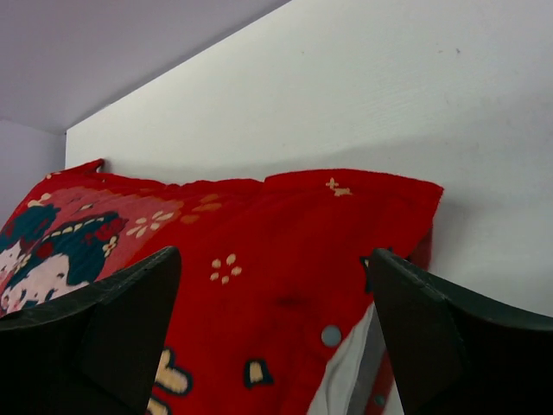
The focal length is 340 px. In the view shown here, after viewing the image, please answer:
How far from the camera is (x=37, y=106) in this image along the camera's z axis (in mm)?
720

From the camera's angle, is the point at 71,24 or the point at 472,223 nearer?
the point at 472,223

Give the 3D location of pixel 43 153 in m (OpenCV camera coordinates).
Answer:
(-0.554, -0.118, 0.808)

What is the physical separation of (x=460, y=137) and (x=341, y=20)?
212 mm

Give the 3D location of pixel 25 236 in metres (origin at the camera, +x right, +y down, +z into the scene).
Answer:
(-0.330, 0.046, 0.445)

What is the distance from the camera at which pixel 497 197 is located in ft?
0.991

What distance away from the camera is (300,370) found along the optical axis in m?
0.212

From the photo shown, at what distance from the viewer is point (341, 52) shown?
16.14 inches

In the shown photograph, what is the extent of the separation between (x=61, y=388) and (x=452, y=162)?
0.345m

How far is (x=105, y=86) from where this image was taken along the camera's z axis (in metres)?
0.679

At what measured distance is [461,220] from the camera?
0.315 m

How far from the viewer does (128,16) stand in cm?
50.0

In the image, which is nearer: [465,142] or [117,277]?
[117,277]

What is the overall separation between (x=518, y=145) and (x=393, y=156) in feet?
0.360

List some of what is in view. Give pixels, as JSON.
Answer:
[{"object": "pillowcase", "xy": [259, 233]}]

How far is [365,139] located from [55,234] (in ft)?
1.206

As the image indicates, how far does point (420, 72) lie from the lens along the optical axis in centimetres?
35.4

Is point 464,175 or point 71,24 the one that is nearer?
point 464,175
